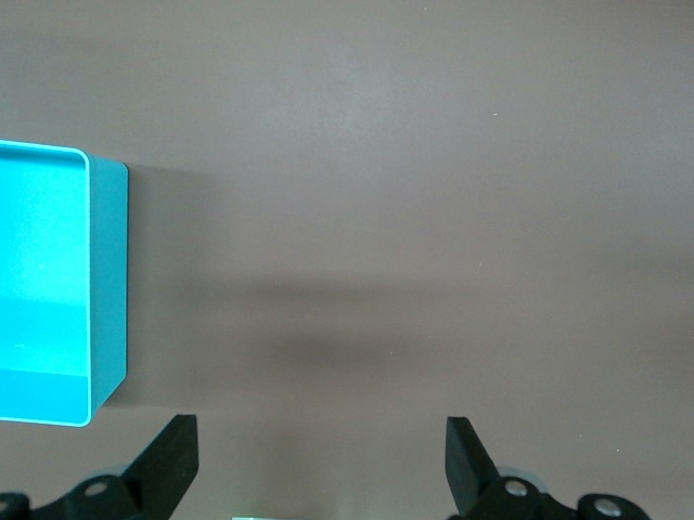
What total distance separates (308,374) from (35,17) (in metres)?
0.553

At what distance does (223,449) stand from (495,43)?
0.659 meters

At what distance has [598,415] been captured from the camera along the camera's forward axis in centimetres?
61.2

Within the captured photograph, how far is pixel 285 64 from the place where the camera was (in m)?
0.509

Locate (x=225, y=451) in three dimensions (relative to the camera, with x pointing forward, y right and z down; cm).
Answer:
(61.5, -18.5, 27.5)

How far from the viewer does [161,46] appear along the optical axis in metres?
0.501

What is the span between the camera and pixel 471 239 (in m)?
0.557

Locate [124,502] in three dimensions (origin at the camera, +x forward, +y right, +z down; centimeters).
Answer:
(9.9, -5.4, 5.7)

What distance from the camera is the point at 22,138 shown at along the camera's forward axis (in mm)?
522

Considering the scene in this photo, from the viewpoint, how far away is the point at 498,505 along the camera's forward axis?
9.9cm

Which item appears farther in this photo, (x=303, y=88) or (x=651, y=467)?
(x=651, y=467)

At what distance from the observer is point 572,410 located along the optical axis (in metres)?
0.609

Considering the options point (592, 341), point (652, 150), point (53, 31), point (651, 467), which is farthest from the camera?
point (651, 467)

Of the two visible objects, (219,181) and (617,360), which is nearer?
(219,181)

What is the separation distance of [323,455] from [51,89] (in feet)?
1.984

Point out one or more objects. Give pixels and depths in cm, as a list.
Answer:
- teal bin [108, 281]: 50.5 cm

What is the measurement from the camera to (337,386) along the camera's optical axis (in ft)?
1.962

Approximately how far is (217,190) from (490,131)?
1.165ft
